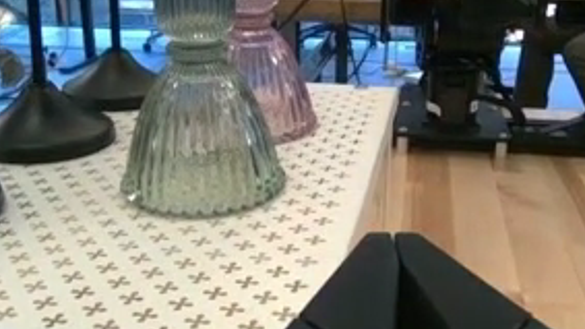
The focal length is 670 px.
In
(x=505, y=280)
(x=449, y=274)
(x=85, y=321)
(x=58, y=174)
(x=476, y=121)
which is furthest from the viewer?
(x=476, y=121)

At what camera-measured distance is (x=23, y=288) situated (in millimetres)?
215

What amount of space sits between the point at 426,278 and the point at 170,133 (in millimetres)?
200

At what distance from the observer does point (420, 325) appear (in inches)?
3.23

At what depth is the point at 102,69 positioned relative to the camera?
1.371 feet

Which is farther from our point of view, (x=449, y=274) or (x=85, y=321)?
(x=85, y=321)

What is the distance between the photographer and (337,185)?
295mm

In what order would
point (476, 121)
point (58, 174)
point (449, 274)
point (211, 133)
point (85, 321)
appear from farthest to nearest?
1. point (476, 121)
2. point (58, 174)
3. point (211, 133)
4. point (85, 321)
5. point (449, 274)

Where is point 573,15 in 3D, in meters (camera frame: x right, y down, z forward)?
(0.244, -0.129, 0.562)

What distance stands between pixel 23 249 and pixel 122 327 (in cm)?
6.6

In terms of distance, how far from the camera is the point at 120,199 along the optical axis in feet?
0.92

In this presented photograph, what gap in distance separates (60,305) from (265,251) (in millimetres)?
69

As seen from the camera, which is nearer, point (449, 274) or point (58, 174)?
point (449, 274)

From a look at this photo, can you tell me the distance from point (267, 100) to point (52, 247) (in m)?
0.15

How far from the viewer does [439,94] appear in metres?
0.74

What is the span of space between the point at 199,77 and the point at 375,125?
132 millimetres

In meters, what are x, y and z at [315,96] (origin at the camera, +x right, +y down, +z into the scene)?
(0.016, -0.045, 0.442)

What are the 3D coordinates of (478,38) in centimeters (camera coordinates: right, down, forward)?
(19.5, -13.2, 68.5)

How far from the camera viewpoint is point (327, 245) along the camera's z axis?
0.24 metres

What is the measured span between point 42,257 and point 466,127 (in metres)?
0.58

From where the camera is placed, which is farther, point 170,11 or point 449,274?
point 170,11

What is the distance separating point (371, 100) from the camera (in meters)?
0.43

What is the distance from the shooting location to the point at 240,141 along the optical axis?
0.28 meters
